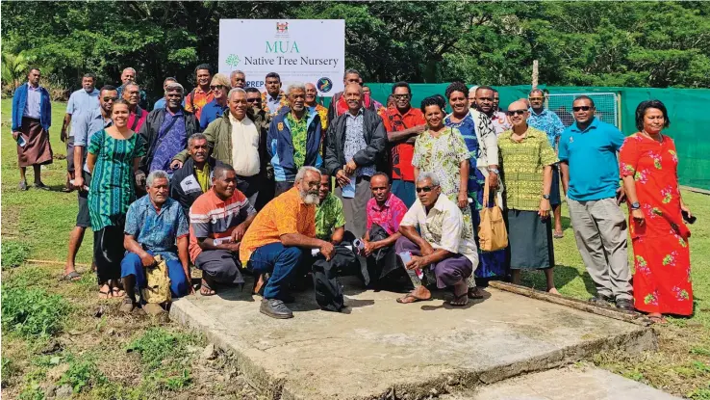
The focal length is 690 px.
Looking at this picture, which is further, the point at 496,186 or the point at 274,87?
the point at 274,87

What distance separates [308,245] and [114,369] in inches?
62.7

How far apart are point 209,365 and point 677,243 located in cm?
381

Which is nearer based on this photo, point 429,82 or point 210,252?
point 210,252

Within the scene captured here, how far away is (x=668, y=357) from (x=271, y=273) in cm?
292

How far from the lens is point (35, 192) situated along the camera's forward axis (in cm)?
1095

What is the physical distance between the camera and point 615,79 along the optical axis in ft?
80.3

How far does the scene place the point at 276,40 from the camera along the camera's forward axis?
959 centimetres

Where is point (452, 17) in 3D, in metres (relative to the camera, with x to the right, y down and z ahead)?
(3.62, -6.74, 25.59)

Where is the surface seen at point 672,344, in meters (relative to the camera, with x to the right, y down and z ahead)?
(2.33, 1.06, 5.05)

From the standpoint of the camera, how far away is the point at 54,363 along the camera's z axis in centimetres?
454

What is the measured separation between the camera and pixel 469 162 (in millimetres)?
5879

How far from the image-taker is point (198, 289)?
6012 mm

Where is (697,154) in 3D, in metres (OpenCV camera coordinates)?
(6.18, -0.82, 12.48)

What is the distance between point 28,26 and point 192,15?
207 inches

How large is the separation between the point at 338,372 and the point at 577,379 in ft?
4.90

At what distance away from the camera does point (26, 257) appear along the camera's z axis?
7.26 m

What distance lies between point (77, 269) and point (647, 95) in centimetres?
1023

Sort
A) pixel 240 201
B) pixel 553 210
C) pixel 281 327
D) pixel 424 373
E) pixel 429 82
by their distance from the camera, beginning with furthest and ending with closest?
pixel 429 82 → pixel 553 210 → pixel 240 201 → pixel 281 327 → pixel 424 373

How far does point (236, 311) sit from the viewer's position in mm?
5328

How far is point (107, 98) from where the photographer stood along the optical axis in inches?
258

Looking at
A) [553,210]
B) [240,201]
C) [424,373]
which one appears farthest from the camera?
[553,210]

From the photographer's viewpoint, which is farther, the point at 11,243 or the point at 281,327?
the point at 11,243
